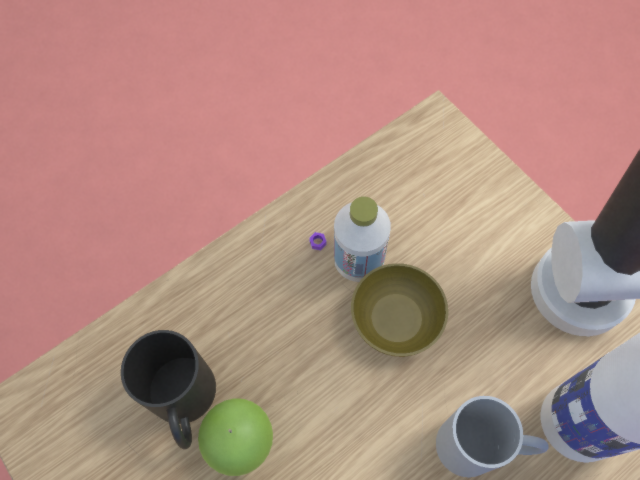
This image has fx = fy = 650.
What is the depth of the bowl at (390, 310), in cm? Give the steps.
Actual size ~ 11.2 cm
Edge pixels: (351, 310), (447, 310)
Size in pixels = 447 - 351 = 96 px
Distance = focal length * actual size / size in pixels = 650 * 11.2 / 96 = 75.8 cm
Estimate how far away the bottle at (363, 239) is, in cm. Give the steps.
Actual size ~ 6.0 cm
Edge pixels: (334, 239), (388, 239)
Size in pixels = 388 - 334 = 54 px
Distance = focal length * actual size / size in pixels = 650 * 6.0 / 54 = 72.2 cm
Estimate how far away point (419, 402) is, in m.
0.743
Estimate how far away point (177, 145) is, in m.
1.779
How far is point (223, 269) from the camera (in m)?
0.815
